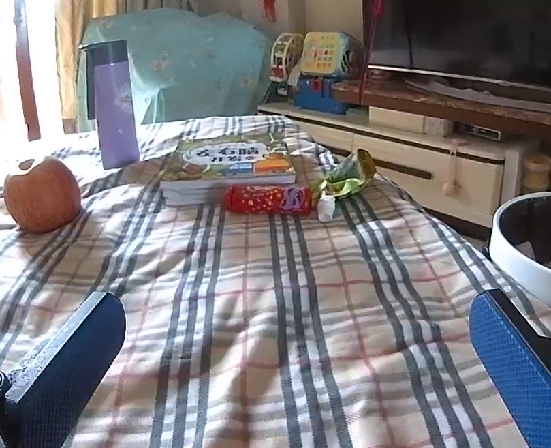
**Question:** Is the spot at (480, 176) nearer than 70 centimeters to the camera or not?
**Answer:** no

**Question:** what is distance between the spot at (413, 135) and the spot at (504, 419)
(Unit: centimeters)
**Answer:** 129.7 centimeters

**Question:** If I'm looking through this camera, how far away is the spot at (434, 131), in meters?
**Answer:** 1.335 meters

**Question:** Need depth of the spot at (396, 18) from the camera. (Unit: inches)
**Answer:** 56.1 inches

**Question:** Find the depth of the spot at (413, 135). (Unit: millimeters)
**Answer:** 1374 millimeters

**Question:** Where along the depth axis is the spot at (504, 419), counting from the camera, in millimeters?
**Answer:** 197 millimeters

